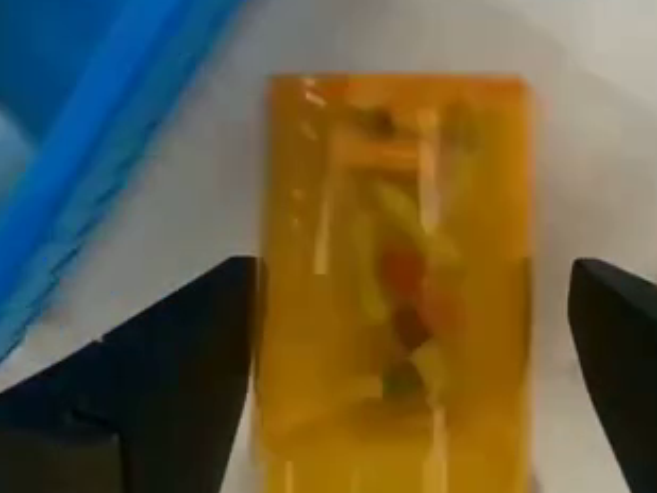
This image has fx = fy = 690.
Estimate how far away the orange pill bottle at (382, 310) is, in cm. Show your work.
True size ~ 4.0 cm
Opposite edges: (258, 310), (530, 310)
Size in pixels = 530 - 258 = 272 px
Depth = focal length * true size / size in pixels = 690 * 4.0 / 272 = 10.1 cm
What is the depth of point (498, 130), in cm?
9.8
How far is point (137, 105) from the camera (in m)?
0.077
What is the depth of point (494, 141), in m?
0.098
